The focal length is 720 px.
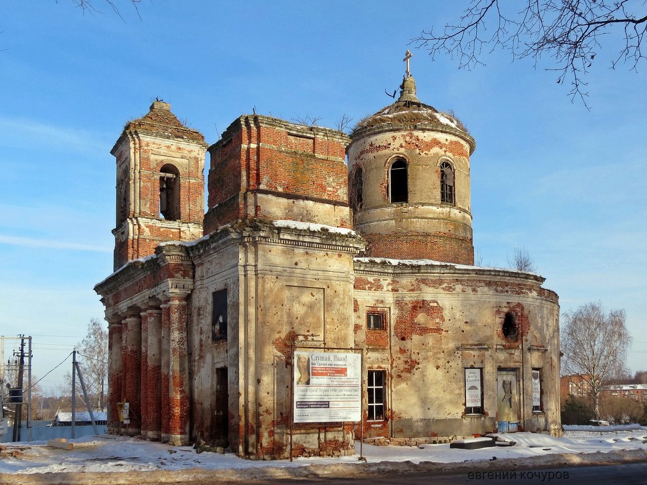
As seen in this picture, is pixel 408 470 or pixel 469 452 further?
pixel 469 452

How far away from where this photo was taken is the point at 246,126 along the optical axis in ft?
55.2

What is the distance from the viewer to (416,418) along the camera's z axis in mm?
19838

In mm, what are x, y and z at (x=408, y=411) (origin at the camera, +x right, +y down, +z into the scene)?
(2348, 4694, 19869)

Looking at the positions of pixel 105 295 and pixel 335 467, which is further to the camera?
pixel 105 295

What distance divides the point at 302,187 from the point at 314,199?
426 millimetres

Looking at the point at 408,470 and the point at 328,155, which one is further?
the point at 328,155

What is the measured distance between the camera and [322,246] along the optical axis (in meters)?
16.8

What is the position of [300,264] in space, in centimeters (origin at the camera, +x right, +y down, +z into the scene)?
(-53, 50, 1647)

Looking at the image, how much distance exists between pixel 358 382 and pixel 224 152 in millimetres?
6508

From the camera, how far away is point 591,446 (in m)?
19.0

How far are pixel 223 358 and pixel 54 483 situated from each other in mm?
5672

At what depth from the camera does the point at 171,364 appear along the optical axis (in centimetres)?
1816

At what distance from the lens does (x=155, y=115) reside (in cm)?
2413

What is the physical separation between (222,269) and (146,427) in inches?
233

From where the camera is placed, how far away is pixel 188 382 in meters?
18.2

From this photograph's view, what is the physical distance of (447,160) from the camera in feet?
77.8

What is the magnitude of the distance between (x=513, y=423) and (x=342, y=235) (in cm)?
823

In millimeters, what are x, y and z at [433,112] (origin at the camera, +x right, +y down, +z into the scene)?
(3786, -4492, 24582)

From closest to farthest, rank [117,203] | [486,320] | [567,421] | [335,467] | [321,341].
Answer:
1. [335,467]
2. [321,341]
3. [486,320]
4. [117,203]
5. [567,421]

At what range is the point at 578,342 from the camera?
46.0 m

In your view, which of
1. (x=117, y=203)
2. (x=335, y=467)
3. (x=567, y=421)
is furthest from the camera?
(x=567, y=421)

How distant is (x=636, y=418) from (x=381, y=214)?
23.5m
